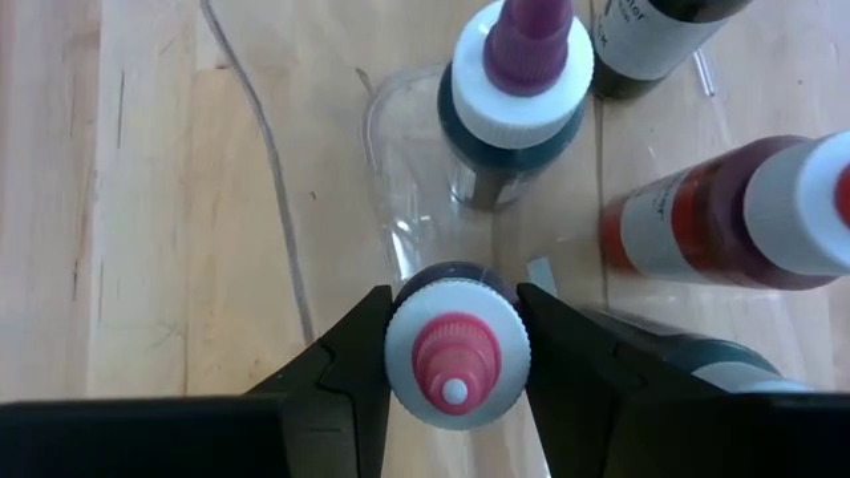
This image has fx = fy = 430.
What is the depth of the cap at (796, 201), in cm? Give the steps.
True size ≈ 2.5 cm
Opposite edges: (796, 145), (796, 272)
Size in the image = 272 − 145 = 127 px
Depth = focal length × true size ÷ size in the image = 430 × 2.5 ÷ 127 = 8.5 cm
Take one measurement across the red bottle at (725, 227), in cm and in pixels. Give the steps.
True size ≈ 3.1 cm
Opposite edges: (725, 154), (725, 283)
Size in the image = 283 − 154 = 129 px
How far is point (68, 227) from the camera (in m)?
0.20
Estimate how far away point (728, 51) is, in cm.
17.8
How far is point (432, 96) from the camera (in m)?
0.19
